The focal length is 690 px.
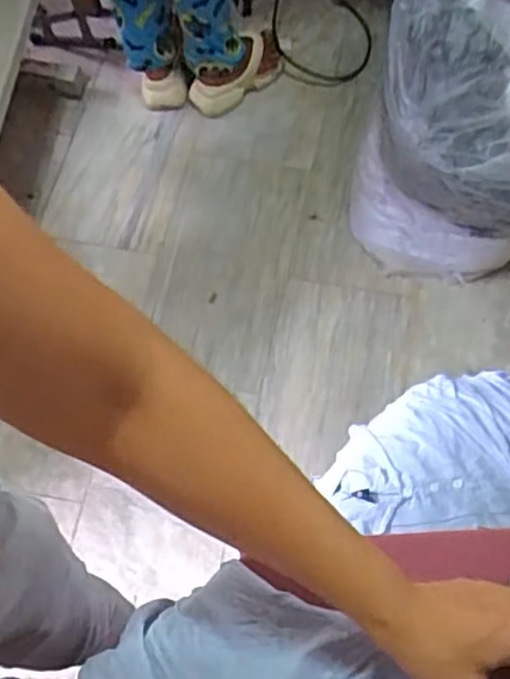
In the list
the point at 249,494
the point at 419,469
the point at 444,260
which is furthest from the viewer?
the point at 444,260

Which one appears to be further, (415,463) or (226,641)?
(415,463)

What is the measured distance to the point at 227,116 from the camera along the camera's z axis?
5.815ft

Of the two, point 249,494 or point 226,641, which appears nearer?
point 249,494

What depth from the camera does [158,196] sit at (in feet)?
5.785

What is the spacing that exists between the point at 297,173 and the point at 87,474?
845mm

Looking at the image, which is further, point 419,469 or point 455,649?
point 419,469

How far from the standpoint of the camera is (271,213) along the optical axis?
1602mm

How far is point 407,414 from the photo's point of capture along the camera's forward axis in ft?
2.913

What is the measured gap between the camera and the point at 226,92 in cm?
180.9

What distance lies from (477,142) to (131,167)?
0.870 m

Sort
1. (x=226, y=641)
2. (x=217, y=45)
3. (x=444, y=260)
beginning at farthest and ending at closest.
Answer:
1. (x=217, y=45)
2. (x=444, y=260)
3. (x=226, y=641)

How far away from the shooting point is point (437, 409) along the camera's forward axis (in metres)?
0.873

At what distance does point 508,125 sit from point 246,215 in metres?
0.586

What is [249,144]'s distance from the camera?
1756 mm

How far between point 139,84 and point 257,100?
0.967 feet

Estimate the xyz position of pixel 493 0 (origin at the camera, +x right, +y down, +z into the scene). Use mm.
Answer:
(459, -639, 1392)

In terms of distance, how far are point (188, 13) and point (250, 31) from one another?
0.559 feet

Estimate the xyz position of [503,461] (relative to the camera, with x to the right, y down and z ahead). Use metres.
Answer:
(0.296, 0.145, 0.799)

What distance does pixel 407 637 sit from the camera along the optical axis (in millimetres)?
398

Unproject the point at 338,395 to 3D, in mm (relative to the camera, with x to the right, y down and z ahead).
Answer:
(189, 128, 1544)

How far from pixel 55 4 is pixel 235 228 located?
2.347ft

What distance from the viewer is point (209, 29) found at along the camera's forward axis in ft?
5.338
